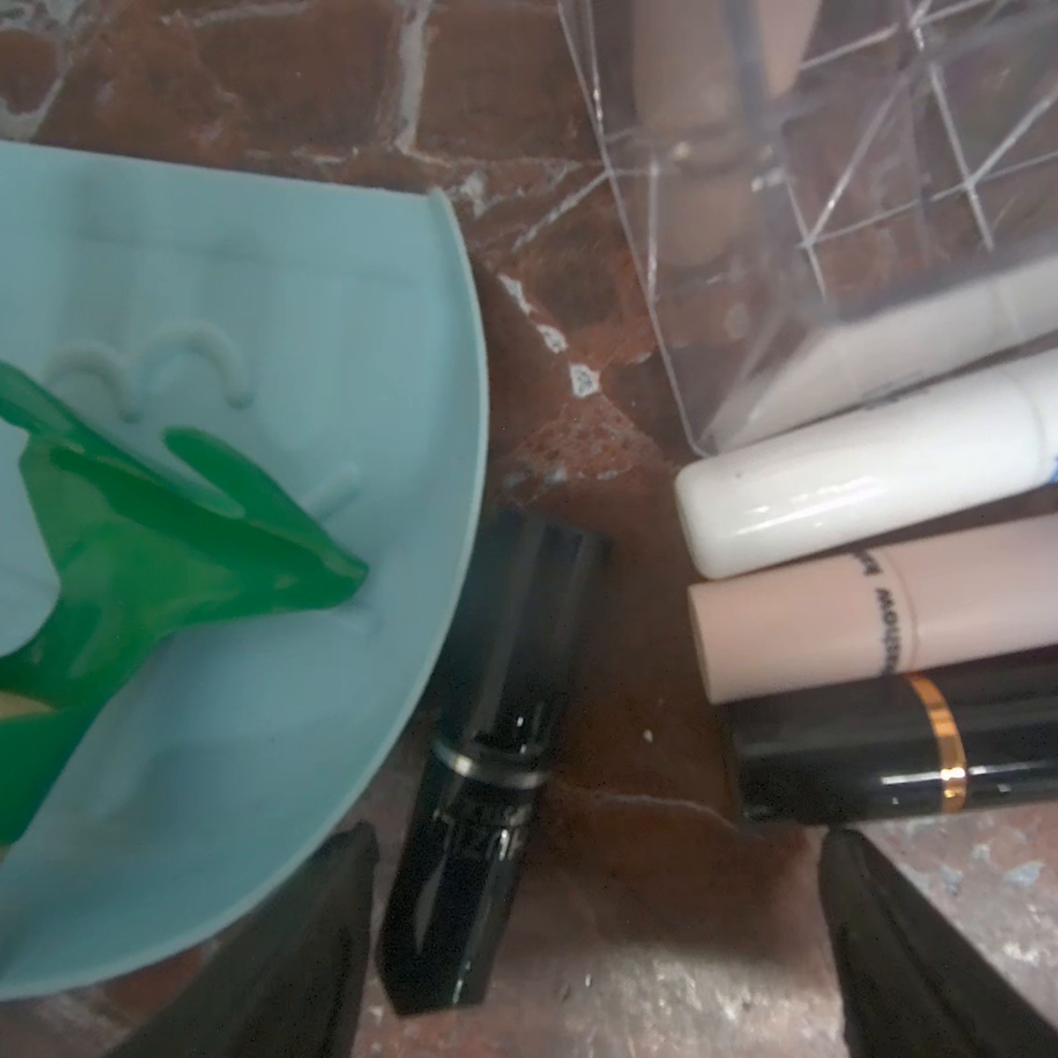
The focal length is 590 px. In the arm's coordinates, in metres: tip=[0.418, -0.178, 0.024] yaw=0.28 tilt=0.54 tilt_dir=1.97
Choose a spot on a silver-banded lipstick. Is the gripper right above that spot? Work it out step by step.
Silver-banded lipstick: pixel (483, 752)
Where the gripper would land: (597, 829)
Error right in the picture ≈ -0.016 m
Error up in the picture ≈ 0.017 m
Picture right, in the arm's axes = (cos(yaw), sin(yaw)) = (cos(0.28), sin(0.28)) = (0.961, 0.276)
Picture up, in the arm's axes = (-sin(yaw), cos(yaw)) = (-0.276, 0.961)
Move = error right × picture right + error up × picture up = -0.016 × (0.961, 0.276) + 0.017 × (-0.276, 0.961) = (-0.020, 0.012) m
Target = tip + move = (0.418, -0.178) + (-0.020, 0.012) = (0.398, -0.166) m
Distance to move = √((-0.020)² + 0.012²) = 0.023 m
Lined up (within 0.02 m)? 0.023 ≥ 0.02, so no
